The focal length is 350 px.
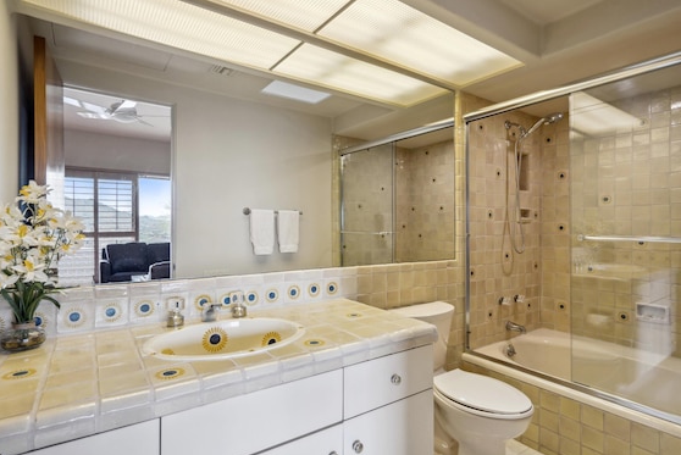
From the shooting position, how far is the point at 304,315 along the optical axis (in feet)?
4.87

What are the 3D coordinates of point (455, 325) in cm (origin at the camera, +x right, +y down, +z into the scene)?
(79, 67, 233)

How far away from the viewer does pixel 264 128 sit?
65.6 inches

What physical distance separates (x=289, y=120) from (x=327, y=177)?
345 millimetres

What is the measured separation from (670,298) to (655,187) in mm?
722

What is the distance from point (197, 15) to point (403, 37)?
949 millimetres

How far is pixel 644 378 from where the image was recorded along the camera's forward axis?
2.08 meters

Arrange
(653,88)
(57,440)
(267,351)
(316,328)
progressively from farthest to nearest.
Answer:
(653,88), (316,328), (267,351), (57,440)

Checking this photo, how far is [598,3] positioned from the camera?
64.9 inches

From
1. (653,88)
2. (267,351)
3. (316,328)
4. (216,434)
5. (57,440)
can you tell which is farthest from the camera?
(653,88)

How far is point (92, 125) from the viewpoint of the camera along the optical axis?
1303 millimetres

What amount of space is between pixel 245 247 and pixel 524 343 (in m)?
2.24

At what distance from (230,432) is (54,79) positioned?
133cm

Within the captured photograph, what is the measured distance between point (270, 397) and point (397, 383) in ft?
1.62

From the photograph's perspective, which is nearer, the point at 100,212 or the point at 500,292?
the point at 100,212

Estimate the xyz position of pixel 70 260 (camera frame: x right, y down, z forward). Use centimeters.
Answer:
(-97, 12, 127)

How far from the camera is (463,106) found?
2.35 meters

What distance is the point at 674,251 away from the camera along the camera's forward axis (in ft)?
7.06

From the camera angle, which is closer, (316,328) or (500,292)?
(316,328)

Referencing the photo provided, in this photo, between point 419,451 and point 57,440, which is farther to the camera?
point 419,451

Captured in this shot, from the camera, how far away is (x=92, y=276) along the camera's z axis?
130 cm

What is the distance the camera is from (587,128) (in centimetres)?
239

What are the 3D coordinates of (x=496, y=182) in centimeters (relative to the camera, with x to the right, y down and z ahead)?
(117, -34, 257)
